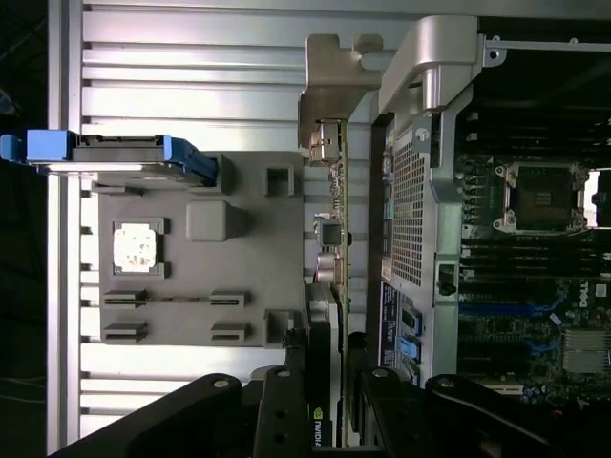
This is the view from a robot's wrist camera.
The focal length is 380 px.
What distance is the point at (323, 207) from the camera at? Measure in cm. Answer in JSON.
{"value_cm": 40.9}
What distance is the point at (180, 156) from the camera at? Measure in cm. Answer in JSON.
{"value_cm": 25.3}
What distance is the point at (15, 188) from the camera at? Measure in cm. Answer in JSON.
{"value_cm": 128.1}
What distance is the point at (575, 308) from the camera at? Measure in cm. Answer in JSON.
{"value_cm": 39.4}
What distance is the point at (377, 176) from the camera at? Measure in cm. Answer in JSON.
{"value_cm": 38.9}
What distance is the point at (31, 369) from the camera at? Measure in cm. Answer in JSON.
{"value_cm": 131.5}
